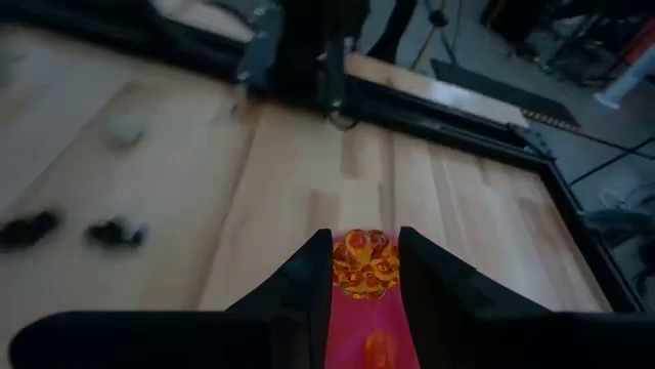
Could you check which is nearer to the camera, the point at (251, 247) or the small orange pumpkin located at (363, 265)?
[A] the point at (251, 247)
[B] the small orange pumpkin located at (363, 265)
[B] the small orange pumpkin located at (363, 265)
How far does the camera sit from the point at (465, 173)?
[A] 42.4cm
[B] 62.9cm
[A] 42.4cm
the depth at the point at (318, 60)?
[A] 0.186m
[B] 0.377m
[B] 0.377m
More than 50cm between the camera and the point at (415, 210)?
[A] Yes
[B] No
[B] No
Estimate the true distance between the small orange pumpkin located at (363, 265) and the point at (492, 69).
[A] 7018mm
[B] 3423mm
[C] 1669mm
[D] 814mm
[B] 3423mm
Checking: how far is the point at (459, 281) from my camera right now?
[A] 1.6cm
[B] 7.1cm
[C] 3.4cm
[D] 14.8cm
[B] 7.1cm
